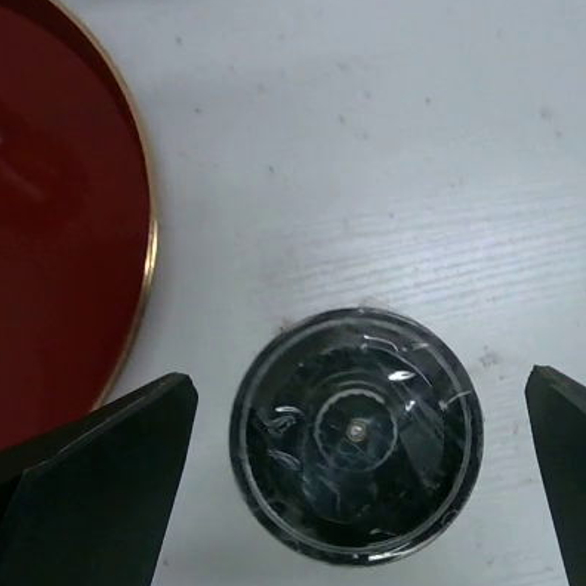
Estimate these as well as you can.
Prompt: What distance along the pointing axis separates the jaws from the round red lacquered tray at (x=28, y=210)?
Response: 5.3 inches

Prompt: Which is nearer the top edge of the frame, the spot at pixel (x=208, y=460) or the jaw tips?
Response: the jaw tips

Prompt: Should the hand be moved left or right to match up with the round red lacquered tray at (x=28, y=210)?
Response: left

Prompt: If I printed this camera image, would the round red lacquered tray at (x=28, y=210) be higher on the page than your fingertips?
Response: yes

